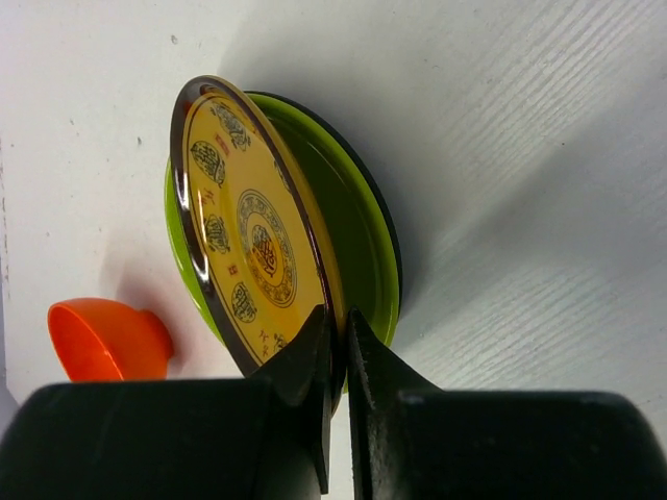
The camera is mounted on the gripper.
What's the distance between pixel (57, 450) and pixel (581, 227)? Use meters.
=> roughly 0.15m
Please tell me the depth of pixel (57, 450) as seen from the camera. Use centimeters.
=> roughly 3cm
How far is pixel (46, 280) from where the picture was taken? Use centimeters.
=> roughly 45cm
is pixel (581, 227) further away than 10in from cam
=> no
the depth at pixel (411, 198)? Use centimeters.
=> roughly 17cm
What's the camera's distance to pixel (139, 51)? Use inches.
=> roughly 9in
